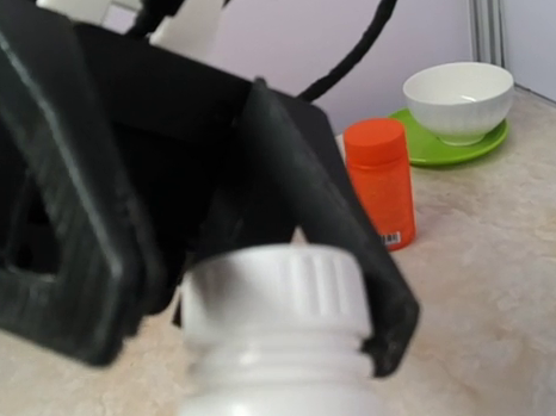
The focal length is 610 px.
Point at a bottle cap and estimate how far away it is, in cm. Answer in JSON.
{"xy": [374, 142], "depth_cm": 48.0}
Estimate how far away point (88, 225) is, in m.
0.074
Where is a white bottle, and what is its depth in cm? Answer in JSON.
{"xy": [280, 402], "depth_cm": 7.7}
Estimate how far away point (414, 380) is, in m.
0.400
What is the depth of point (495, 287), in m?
0.461
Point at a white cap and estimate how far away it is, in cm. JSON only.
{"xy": [280, 287], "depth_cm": 8.5}
